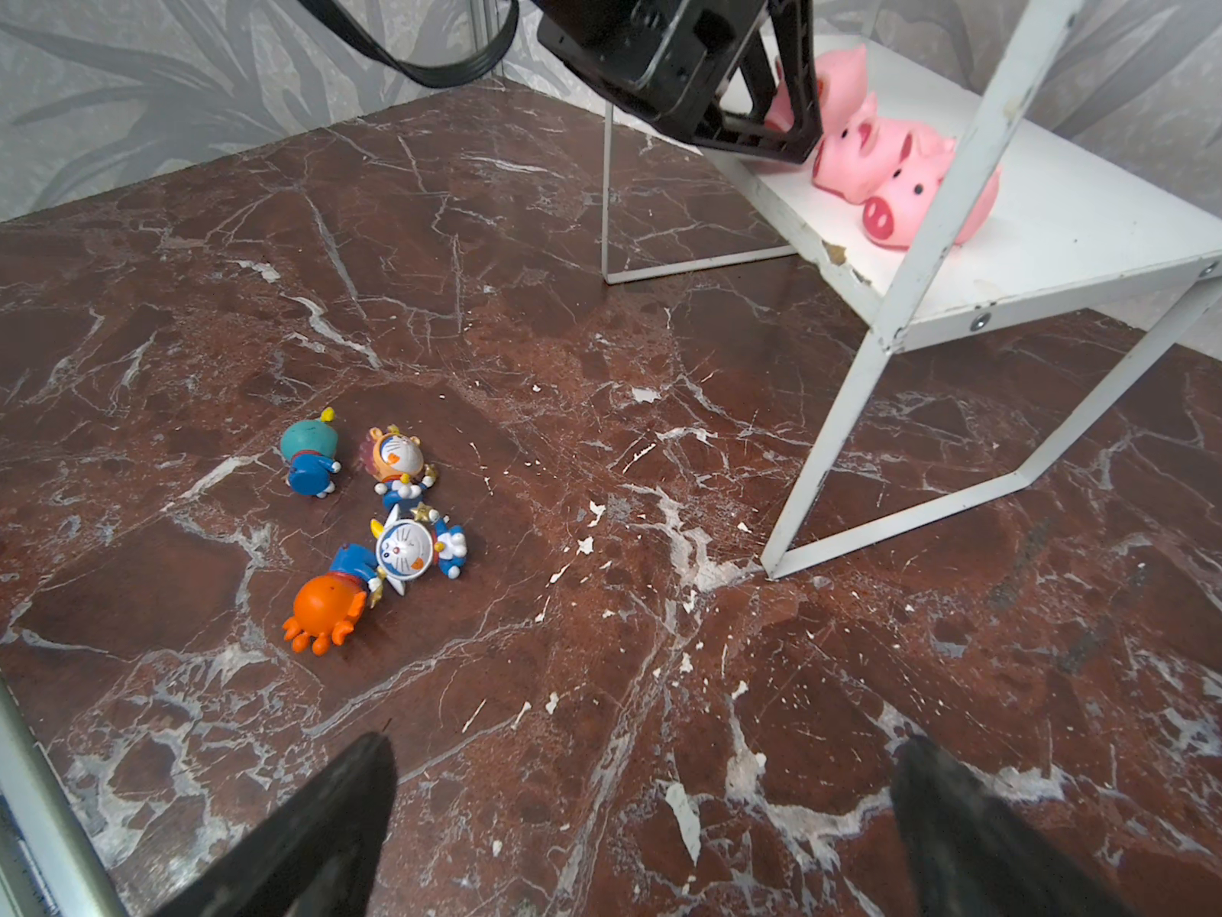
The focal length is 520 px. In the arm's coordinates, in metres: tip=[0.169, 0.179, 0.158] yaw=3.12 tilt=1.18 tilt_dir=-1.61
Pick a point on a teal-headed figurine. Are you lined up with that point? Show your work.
Teal-headed figurine: at (308, 456)
Where the gripper would land if lowered vertically: (614, 857)
Gap right in the picture ≈ -0.179 m
Gap up in the picture ≈ 0.171 m
Picture right, in the arm's axes = (cos(yaw), sin(yaw)) = (cos(3.12), sin(3.12)) = (-1.000, 0.022)
Picture up, in the arm's axes = (-sin(yaw), cos(yaw)) = (-0.022, -1.000)
Move = gap right × picture right + gap up × picture up = -0.179 × (-1.000, 0.022) + 0.171 × (-0.022, -1.000) = (0.175, -0.175) m
New position = tip + move = (0.169, 0.179) + (0.175, -0.175) = (0.344, 0.004) m
Length of the move = √(0.175² + (-0.175)²) = 0.247 m
Lined up (within 0.02 m)? 0.247 ≥ 0.02, so no
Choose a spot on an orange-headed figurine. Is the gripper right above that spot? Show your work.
Orange-headed figurine: at (323, 607)
Where the gripper would land if lowered vertically: (614, 857)
Gap right in the picture ≈ -0.138 m
Gap up in the picture ≈ 0.086 m
Picture right, in the arm's axes = (cos(yaw), sin(yaw)) = (cos(3.12), sin(3.12)) = (-1.000, 0.022)
Picture up, in the arm's axes = (-sin(yaw), cos(yaw)) = (-0.022, -1.000)
Move = gap right × picture right + gap up × picture up = -0.138 × (-1.000, 0.022) + 0.086 × (-0.022, -1.000) = (0.136, -0.089) m
New position = tip + move = (0.169, 0.179) + (0.136, -0.089) = (0.305, 0.090) m
Length of the move = √(0.136² + (-0.089)²) = 0.163 m
Lined up (within 0.02 m)? 0.163 ≥ 0.02, so no
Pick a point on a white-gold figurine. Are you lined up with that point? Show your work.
White-gold figurine: at (413, 548)
Where the gripper would land if lowered vertically: (614, 857)
Gap right in the picture ≈ -0.106 m
Gap up in the picture ≈ 0.117 m
Picture right, in the arm's axes = (cos(yaw), sin(yaw)) = (cos(3.12), sin(3.12)) = (-1.000, 0.022)
Picture up, in the arm's axes = (-sin(yaw), cos(yaw)) = (-0.022, -1.000)
Move = gap right × picture right + gap up × picture up = -0.106 × (-1.000, 0.022) + 0.117 × (-0.022, -1.000) = (0.103, -0.119) m
New position = tip + move = (0.169, 0.179) + (0.103, -0.119) = (0.272, 0.060) m
Length of the move = √(0.103² + (-0.119)²) = 0.157 m
Lined up (within 0.02 m)? 0.157 ≥ 0.02, so no
